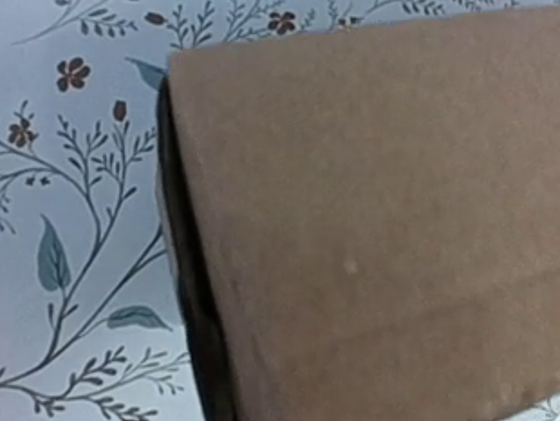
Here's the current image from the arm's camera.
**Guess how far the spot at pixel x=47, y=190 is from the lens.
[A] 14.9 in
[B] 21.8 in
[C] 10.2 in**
C

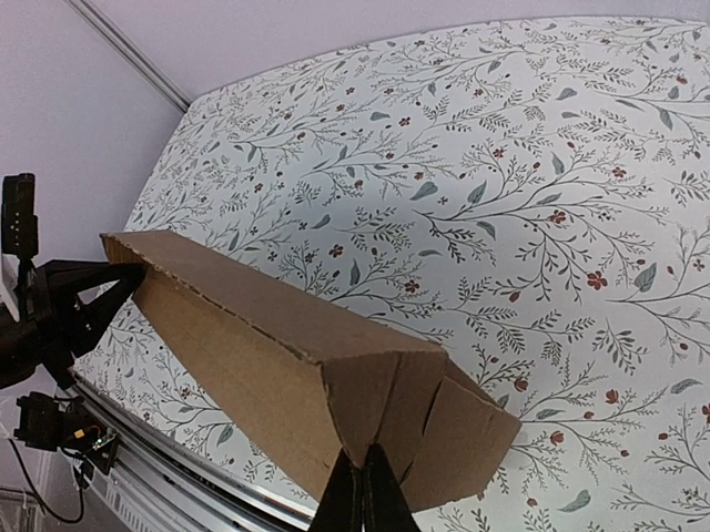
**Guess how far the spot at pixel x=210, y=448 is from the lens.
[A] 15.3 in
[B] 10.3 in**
A

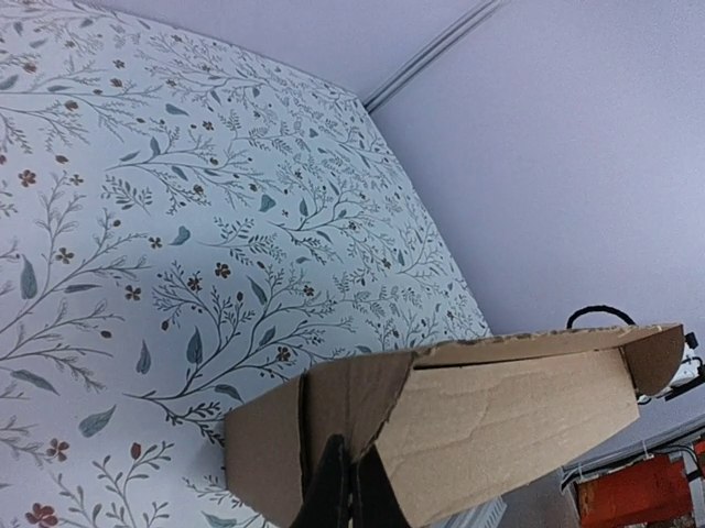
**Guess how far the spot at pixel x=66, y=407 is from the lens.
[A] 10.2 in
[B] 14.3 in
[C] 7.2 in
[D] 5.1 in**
C

